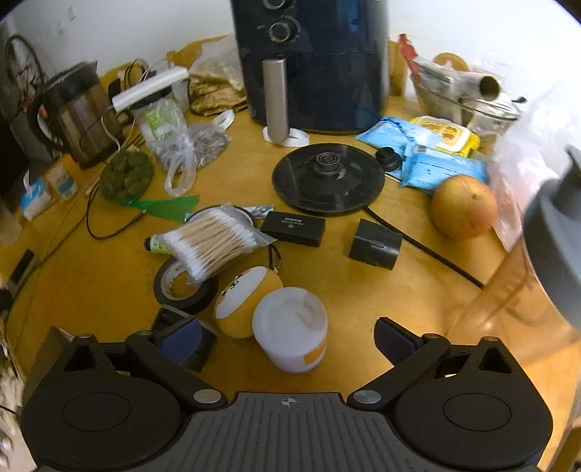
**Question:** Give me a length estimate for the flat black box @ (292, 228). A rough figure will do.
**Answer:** 7 cm

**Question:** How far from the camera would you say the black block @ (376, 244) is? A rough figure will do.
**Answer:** 25 cm

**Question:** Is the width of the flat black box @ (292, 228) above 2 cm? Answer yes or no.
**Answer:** yes

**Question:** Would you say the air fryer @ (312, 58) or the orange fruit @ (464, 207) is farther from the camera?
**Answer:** the air fryer

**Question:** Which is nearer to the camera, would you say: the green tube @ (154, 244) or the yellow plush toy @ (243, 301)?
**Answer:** the yellow plush toy

